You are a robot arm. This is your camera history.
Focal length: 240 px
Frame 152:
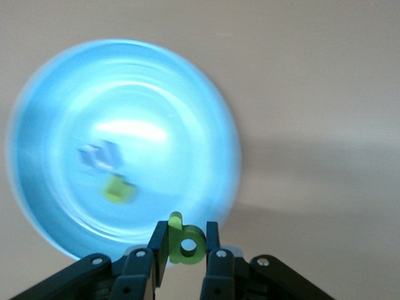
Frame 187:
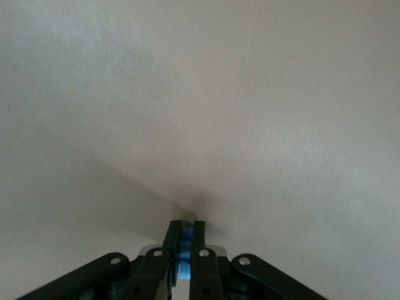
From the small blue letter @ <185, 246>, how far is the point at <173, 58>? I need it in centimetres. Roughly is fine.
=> 11 cm
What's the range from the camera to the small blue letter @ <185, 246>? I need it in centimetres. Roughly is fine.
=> 14 cm
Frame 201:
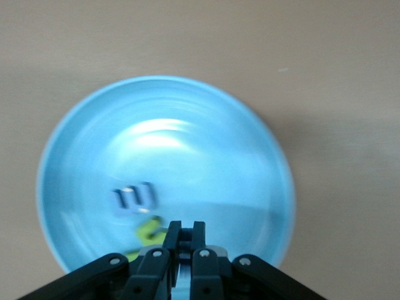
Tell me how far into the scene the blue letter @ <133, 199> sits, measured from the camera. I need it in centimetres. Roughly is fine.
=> 20 cm
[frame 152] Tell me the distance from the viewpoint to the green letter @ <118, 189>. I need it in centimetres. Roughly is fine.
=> 22 cm
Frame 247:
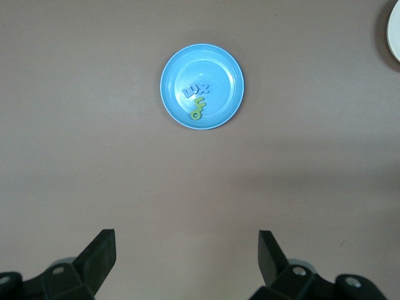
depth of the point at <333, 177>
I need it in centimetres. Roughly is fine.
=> 61 cm
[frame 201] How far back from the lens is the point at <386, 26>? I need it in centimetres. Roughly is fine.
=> 18 cm
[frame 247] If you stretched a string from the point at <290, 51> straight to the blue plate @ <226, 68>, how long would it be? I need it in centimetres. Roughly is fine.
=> 16 cm
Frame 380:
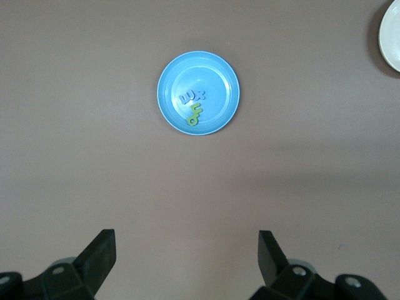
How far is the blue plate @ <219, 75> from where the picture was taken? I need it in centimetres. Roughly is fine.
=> 59 cm
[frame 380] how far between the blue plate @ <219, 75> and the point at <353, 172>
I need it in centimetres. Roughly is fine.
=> 42 cm
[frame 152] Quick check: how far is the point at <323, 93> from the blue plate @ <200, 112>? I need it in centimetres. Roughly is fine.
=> 11 cm
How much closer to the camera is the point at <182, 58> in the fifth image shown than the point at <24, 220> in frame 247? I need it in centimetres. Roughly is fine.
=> 9 cm
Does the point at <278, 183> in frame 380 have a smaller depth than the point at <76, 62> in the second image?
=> No
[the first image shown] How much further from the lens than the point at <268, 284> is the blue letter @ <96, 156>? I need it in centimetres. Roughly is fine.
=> 13 cm
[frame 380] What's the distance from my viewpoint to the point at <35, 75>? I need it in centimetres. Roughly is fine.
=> 61 cm
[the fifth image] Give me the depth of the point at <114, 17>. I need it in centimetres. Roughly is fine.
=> 59 cm
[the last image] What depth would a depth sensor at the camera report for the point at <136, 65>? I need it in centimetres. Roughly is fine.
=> 60 cm
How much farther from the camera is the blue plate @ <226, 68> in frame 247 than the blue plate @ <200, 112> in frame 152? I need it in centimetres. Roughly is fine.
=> 37 cm
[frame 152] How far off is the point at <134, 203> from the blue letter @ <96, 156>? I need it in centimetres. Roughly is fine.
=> 6 cm
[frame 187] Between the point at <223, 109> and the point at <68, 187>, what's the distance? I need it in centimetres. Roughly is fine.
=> 11 cm
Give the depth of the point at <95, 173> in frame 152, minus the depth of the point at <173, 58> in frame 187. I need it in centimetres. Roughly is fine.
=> 8 cm
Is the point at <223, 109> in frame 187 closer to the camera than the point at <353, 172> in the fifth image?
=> Yes
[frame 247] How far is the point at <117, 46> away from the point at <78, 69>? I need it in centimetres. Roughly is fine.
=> 11 cm
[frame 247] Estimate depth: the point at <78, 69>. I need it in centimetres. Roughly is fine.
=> 60 cm
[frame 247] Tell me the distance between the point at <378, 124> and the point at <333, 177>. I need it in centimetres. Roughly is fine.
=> 17 cm
